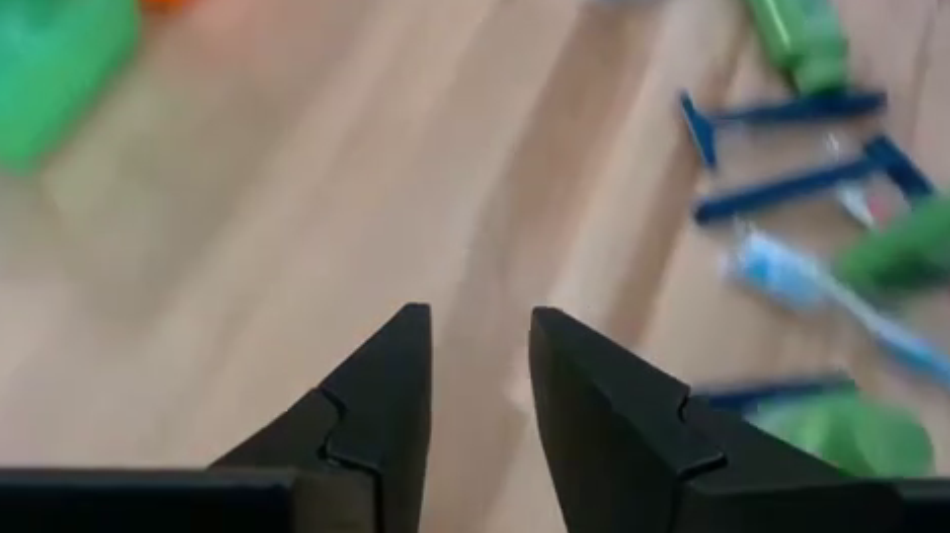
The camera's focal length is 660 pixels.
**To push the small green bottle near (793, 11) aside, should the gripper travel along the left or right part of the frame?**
right

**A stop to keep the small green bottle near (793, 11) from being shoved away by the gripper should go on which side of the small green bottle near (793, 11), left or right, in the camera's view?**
right

